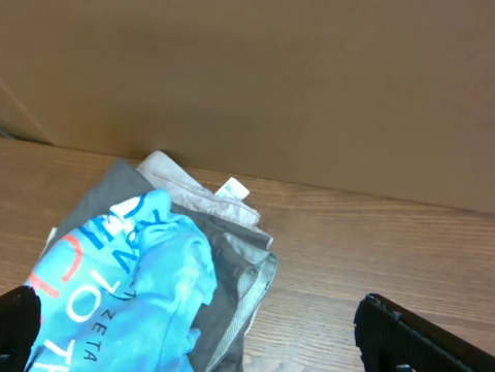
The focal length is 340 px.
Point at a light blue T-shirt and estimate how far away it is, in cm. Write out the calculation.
Pixel: (122, 279)
Edges: (27, 281), (214, 279)
Apparent size = √((214 - 27)² + (281 - 279)²) = 187 px
Physical size ≈ 19.8 cm
Depth = focal length × physical size / apparent size = 340 × 19.8 / 187 = 36.0 cm
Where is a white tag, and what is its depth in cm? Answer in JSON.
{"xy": [232, 190], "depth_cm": 52.1}
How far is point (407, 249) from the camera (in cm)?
47.7
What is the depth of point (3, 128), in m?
0.551
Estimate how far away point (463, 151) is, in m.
0.377
